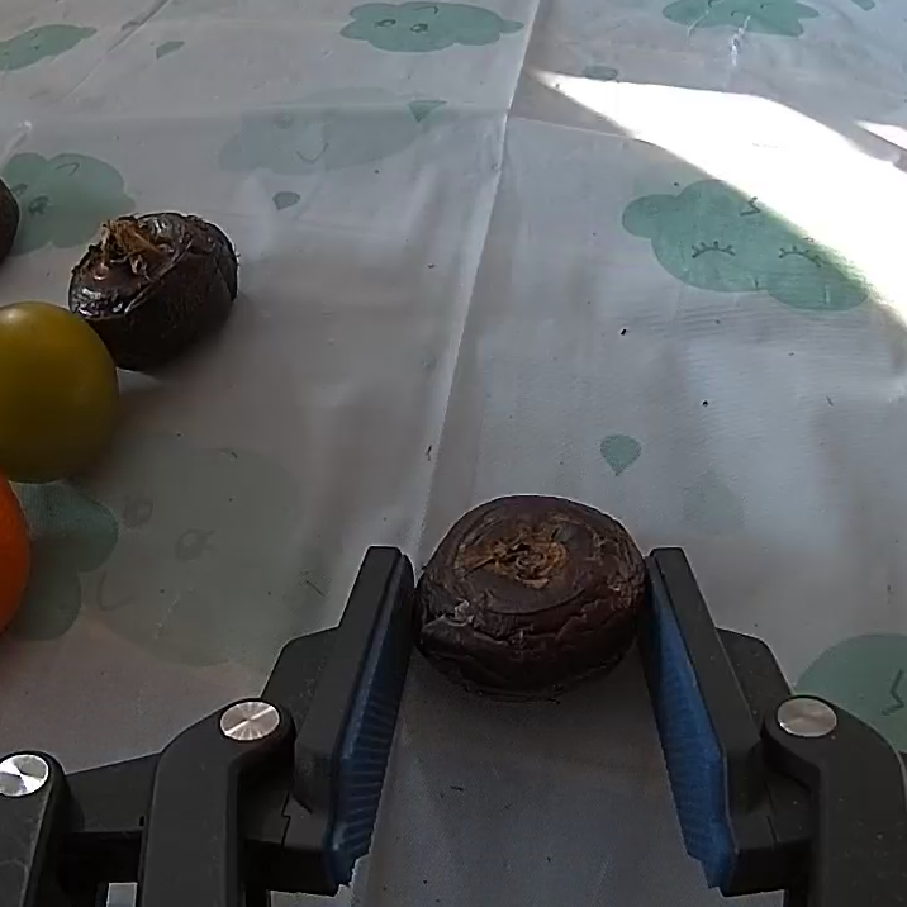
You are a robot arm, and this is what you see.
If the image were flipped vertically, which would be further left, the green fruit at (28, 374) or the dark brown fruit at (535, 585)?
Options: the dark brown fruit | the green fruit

the green fruit

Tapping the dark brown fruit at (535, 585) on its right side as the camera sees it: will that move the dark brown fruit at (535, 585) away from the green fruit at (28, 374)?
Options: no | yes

no

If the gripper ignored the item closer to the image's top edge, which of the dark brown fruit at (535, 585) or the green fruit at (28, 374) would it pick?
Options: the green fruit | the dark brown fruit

the dark brown fruit

